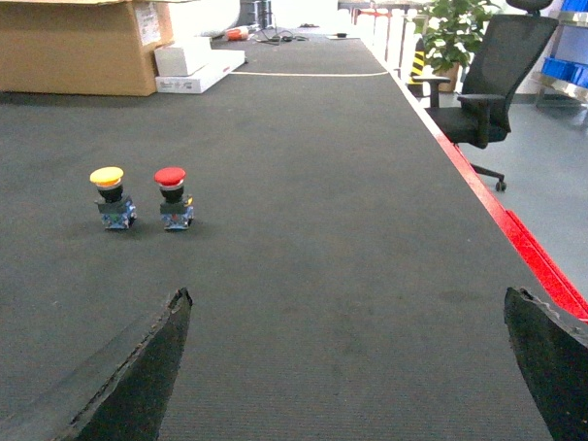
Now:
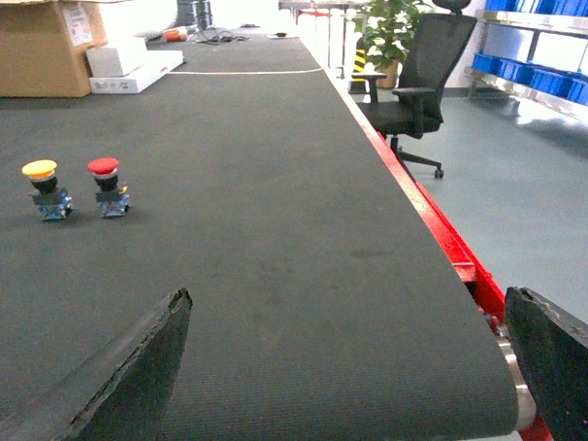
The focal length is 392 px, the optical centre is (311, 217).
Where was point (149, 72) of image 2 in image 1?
[213, 72]
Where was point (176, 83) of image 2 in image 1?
[238, 83]
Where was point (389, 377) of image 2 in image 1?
out of view
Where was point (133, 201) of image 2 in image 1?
[197, 213]
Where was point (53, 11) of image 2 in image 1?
[127, 10]
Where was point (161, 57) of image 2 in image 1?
[224, 57]
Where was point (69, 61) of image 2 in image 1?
[137, 60]
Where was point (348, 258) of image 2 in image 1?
[437, 301]
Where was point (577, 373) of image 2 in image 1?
on the gripper
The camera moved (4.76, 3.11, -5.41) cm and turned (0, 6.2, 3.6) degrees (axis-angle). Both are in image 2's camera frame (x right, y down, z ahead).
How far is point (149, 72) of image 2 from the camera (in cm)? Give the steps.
Match in image 1: (213, 72)
Lens distortion: small
Corrected for the turn = (213, 72) rotated by (0, -6.2, -3.6) degrees = (157, 75)
Shift in x = 157 − 149 = 8 px, too small to triangulate
Depth ≈ 124.1 cm
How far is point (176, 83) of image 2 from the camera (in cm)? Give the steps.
Match in image 1: (238, 83)
Lens distortion: small
Corrected for the turn = (238, 83) rotated by (0, -6.2, -3.6) degrees = (184, 86)
Shift in x = 184 − 176 = 8 px, too small to triangulate
Depth ≈ 128.5 cm
